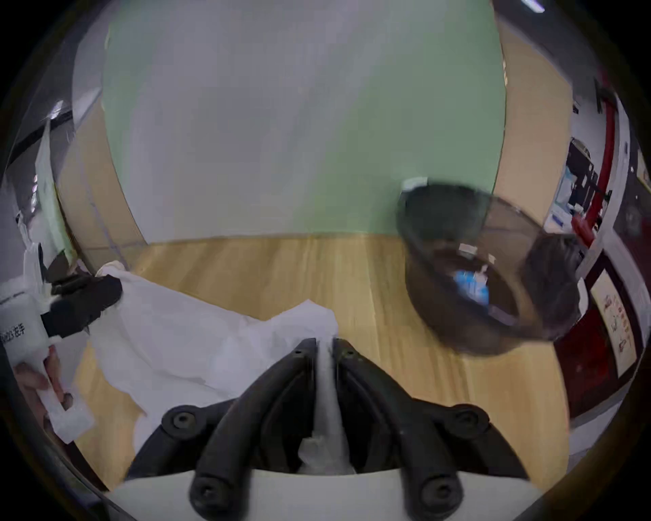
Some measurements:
**Question:** From this vantage point, how far off is point (x=250, y=160)?
**Answer:** around 37.7 centimeters

**Question:** Depth of point (x=400, y=188) from the viewer?
**Answer:** around 39.1 centimeters

**Question:** Depth check: which is nearer the camera, point (x=454, y=326) or point (x=264, y=266)?
**Answer:** point (x=454, y=326)

